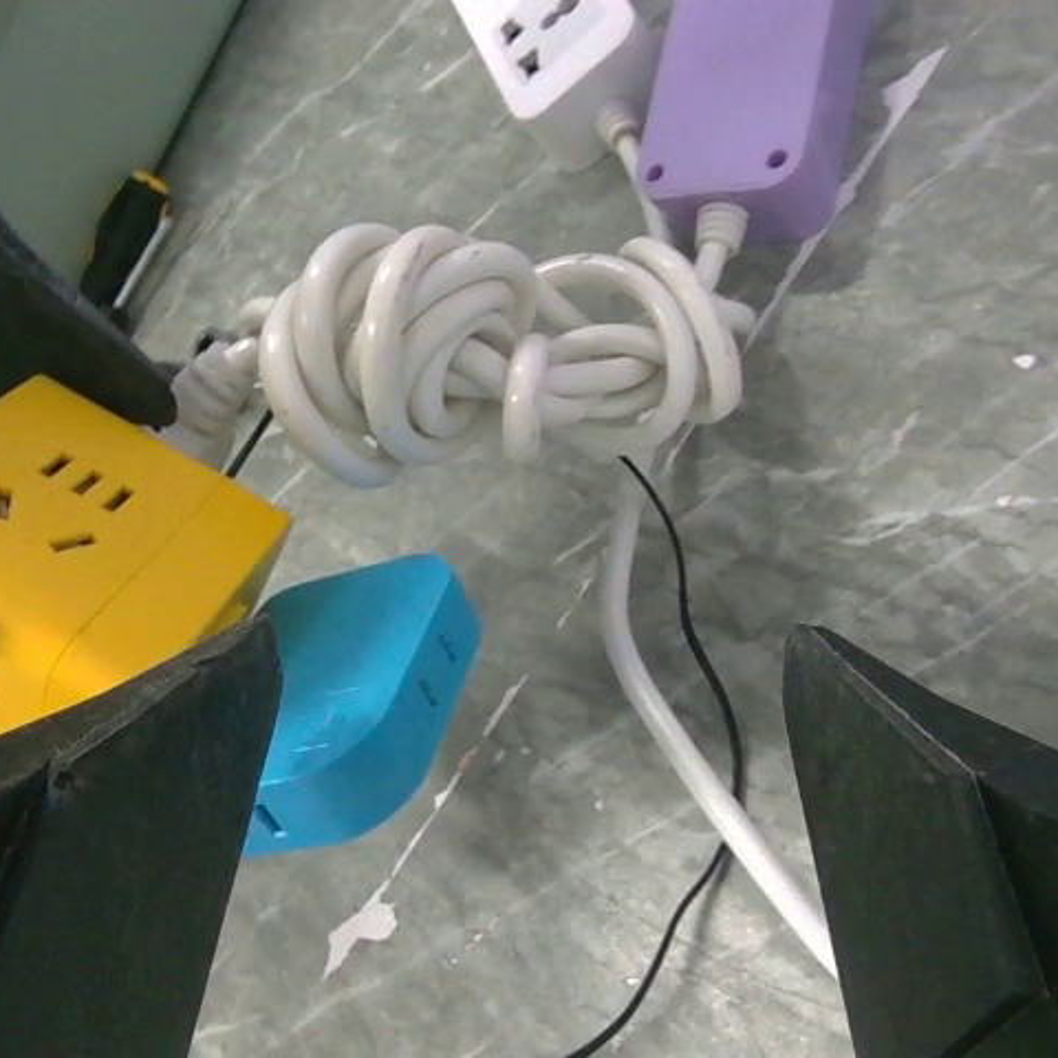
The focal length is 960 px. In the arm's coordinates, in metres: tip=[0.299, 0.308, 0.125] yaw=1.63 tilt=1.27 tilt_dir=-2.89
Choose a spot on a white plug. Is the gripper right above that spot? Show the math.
White plug: at (569, 49)
Going straight down, the gripper lands at: (790, 727)
Offset right in the image ≈ -0.043 m
Offset up in the image ≈ 0.214 m
Image right, in the arm's axes = (cos(yaw), sin(yaw)) = (cos(1.63), sin(1.63)) = (-0.059, 0.998)
Image up, in the arm's axes = (-sin(yaw), cos(yaw)) = (-0.998, -0.059)
Move = offset right × image right + offset up × image up = -0.043 × (-0.059, 0.998) + 0.214 × (-0.998, -0.059) = (-0.211, -0.056) m
Target = tip + move = (0.299, 0.308) + (-0.211, -0.056) = (0.088, 0.252) m
Length of the move = √((-0.211)² + (-0.056)²) = 0.218 m
Lined up (within 0.02 m)? 0.218 ≥ 0.02, so no
